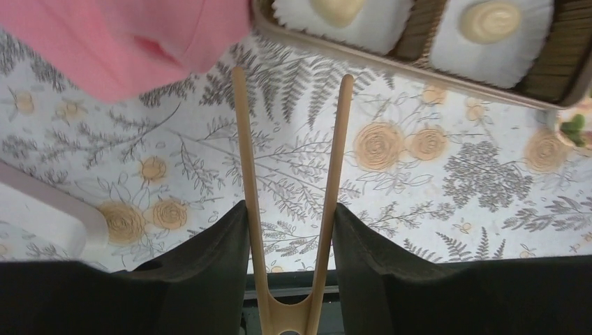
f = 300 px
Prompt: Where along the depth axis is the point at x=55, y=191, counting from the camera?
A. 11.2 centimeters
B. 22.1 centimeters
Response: B

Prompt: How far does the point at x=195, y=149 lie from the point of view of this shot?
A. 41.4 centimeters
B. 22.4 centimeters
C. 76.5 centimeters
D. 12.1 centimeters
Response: B

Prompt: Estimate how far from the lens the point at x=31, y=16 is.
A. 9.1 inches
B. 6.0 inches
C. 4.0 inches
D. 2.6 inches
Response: B

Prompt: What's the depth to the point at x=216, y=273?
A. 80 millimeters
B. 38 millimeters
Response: A

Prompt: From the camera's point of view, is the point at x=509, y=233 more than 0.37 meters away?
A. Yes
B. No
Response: B

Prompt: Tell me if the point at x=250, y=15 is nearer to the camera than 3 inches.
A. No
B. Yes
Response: A

